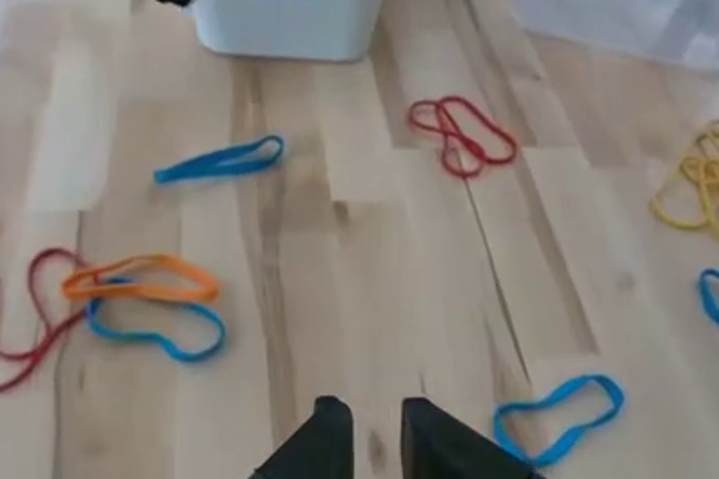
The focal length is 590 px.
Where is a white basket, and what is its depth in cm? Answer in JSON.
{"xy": [265, 22], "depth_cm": 39.1}
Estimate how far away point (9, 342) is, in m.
0.29
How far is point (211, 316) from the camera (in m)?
0.30
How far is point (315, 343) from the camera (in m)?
0.30
